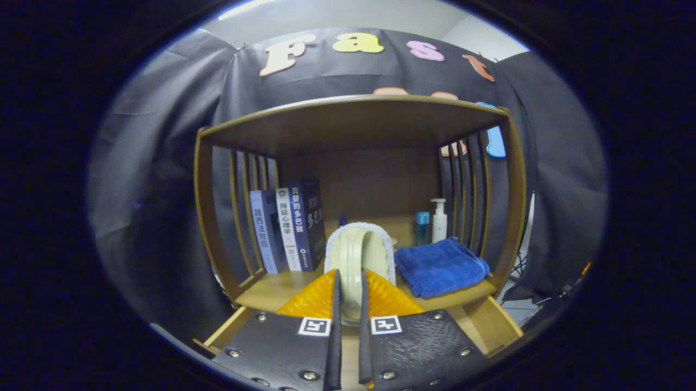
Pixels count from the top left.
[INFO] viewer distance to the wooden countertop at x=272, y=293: 0.318 meters.
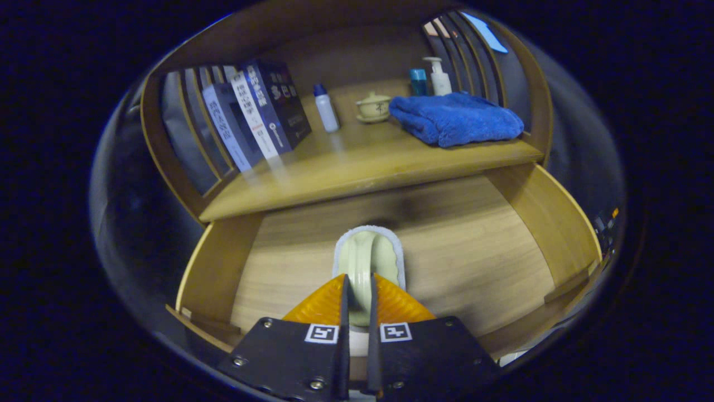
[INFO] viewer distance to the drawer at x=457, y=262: 0.212 meters.
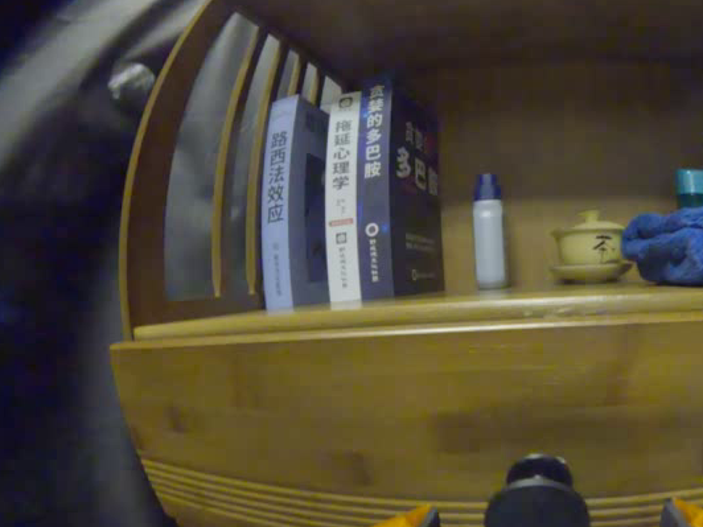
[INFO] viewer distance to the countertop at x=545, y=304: 0.165 meters.
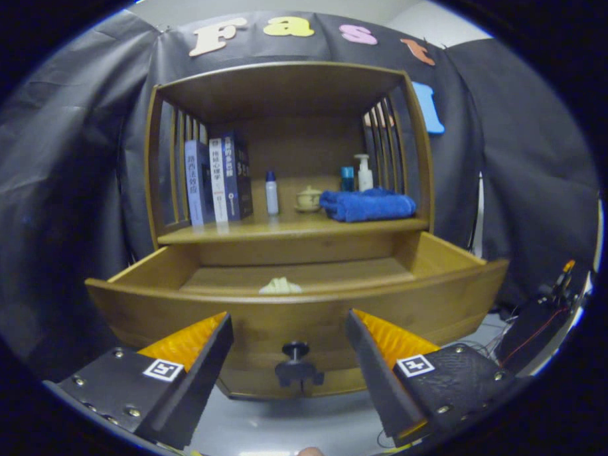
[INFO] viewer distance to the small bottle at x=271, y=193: 0.607 meters.
